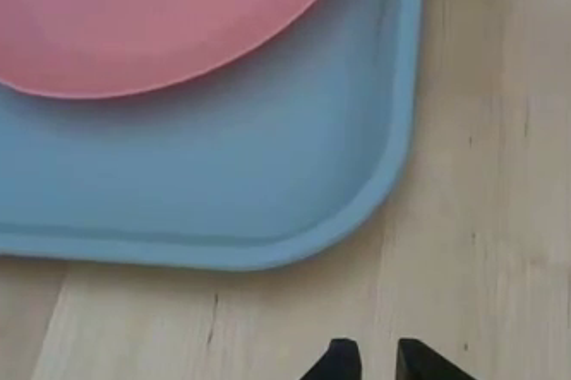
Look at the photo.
If an object at the centre and the plate @ <127, 21> were listed from right to left, would the plate @ <127, 21> be listed after or before the centre object? after
Sliding the plate @ <127, 21> straight sideways out of the frame, which way is the shorter trip, left or right? left
